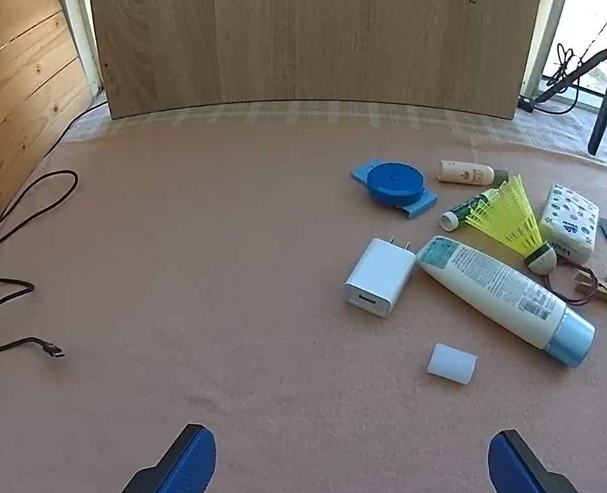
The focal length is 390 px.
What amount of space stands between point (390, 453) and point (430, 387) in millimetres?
50

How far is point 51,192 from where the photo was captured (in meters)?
0.401

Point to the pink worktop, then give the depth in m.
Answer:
[224,269], 0.301 m

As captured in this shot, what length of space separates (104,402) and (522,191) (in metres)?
0.350

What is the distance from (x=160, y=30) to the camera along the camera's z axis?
1.388 ft

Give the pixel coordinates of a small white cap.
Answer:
[453, 362]

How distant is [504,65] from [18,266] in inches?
23.30

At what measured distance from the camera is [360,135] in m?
0.417

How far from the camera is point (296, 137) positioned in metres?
0.421

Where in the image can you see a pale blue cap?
(571, 340)

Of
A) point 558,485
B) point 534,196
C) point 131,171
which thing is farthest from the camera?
point 131,171

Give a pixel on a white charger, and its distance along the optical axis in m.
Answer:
(380, 277), 0.259 m

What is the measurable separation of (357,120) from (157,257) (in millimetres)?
271

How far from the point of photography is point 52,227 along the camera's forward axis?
0.359m

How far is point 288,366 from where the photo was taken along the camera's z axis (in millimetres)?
243

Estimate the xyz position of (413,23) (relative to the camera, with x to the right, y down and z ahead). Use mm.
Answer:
(117, -270, 399)

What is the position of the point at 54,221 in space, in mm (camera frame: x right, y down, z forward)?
(-270, -40, 365)

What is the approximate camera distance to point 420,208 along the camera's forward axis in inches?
12.80

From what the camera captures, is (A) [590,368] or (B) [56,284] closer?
(A) [590,368]

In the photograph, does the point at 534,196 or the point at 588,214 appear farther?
the point at 534,196

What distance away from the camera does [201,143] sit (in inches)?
16.81
